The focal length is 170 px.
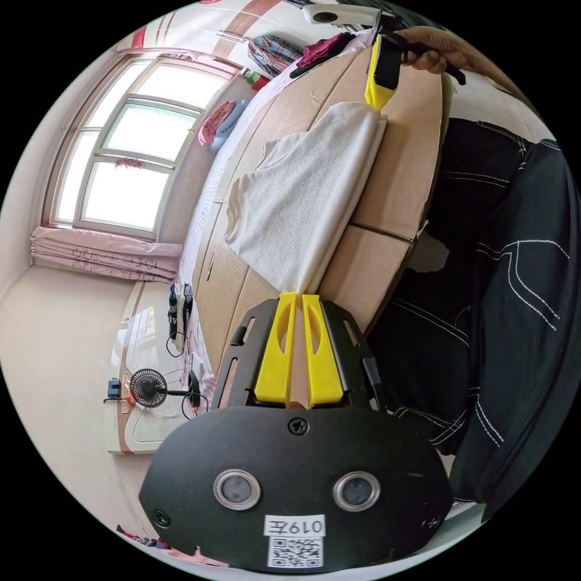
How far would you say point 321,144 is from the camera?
241 mm

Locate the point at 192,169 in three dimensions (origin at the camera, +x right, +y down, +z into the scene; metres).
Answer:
(-1.617, -2.034, 2.027)

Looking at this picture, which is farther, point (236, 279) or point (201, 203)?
point (201, 203)

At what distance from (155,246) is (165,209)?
2.048 feet

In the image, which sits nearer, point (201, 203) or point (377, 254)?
point (377, 254)

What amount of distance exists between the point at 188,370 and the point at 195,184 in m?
2.744

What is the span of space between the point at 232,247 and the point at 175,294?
98.9 centimetres

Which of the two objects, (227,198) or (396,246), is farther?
(227,198)

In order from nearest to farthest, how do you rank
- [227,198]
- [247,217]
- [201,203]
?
1. [247,217]
2. [227,198]
3. [201,203]

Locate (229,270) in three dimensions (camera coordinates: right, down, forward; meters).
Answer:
(-0.209, -0.080, 0.536)

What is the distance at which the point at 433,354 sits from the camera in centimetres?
15.7

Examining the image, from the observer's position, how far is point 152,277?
7.390 ft

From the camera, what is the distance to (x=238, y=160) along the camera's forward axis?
0.754m

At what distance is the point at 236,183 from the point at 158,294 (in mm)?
2456

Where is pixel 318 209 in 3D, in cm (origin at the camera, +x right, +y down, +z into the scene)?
(4.0, -13.1, 24.2)

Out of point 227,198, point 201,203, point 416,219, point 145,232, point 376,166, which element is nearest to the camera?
point 416,219

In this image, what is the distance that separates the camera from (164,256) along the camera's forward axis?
2301mm

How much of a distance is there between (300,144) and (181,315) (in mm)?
1345

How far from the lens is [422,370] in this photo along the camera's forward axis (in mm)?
161

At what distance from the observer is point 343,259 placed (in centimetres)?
22.4

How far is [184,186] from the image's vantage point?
2107mm

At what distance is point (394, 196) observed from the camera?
172mm

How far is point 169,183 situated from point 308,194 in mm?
3147
